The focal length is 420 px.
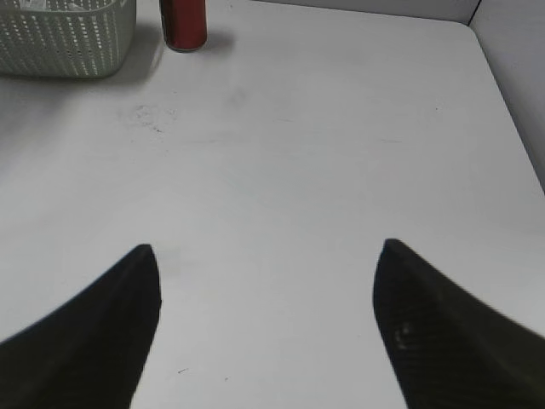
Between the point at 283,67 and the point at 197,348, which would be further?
the point at 283,67

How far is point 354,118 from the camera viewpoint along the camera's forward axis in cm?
47.3

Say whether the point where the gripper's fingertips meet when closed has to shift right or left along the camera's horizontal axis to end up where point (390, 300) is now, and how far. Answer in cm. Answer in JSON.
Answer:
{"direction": "right", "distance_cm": 3.1}

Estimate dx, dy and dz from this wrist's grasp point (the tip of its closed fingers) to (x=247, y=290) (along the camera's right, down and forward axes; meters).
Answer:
(-0.020, 0.055, 0.213)

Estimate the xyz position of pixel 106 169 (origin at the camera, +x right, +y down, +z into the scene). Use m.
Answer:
(-0.162, -0.019, 0.405)

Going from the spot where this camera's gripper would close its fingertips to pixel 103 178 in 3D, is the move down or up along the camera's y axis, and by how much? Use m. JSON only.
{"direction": "up", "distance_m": 0.035}

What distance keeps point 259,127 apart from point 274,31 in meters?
0.192

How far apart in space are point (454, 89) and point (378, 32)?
14.2 centimetres

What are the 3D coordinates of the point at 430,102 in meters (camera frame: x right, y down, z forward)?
(0.185, -0.102, 0.497)

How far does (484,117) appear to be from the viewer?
0.486 metres

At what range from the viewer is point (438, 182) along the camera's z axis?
41.8cm

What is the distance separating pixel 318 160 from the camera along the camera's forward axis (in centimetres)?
42.8

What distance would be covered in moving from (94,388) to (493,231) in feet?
1.263

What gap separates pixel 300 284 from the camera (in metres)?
0.340

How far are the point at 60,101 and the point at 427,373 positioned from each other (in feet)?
1.564

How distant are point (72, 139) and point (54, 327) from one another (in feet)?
1.290

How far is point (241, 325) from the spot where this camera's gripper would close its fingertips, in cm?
21.1

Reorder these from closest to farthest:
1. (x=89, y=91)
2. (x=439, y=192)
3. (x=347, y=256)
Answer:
(x=347, y=256) → (x=439, y=192) → (x=89, y=91)

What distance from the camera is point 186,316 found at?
0.317 metres

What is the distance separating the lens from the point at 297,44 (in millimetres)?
558

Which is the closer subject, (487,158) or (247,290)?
(247,290)

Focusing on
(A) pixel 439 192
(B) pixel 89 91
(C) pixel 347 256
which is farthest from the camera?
(B) pixel 89 91

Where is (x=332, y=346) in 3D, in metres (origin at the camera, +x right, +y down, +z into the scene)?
(0.043, 0.116, 0.310)

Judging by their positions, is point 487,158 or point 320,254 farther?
point 487,158

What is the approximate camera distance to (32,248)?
347 mm

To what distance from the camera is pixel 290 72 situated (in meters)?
0.519

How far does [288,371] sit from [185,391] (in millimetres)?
72
